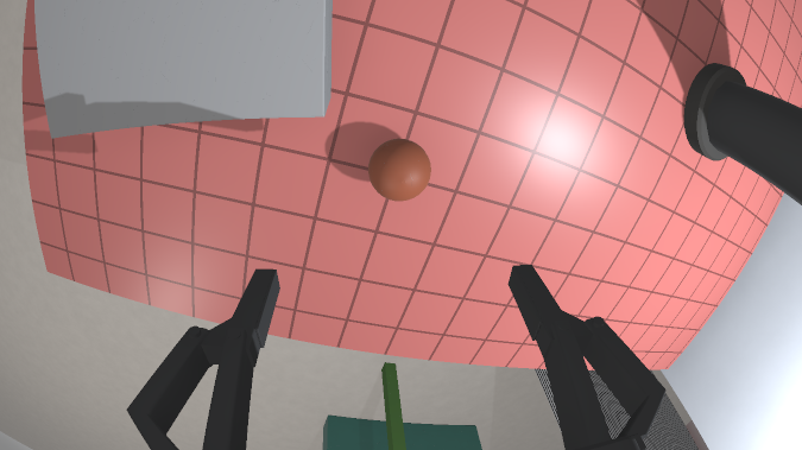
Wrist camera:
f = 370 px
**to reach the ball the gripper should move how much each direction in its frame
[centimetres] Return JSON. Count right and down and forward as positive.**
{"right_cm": 0.7, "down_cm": -1.3, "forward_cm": 8.3}

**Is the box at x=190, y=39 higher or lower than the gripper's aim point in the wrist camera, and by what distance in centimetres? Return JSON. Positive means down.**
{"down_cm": -9.6}

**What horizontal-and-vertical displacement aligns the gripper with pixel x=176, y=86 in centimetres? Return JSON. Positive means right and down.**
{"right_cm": -10.8, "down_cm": -7.3}

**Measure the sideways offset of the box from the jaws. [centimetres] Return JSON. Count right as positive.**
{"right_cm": -9.7}

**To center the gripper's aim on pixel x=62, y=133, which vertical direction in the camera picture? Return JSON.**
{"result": "up"}

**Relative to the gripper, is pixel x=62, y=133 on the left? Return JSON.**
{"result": true}

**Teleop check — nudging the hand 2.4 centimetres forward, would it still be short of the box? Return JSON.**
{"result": true}

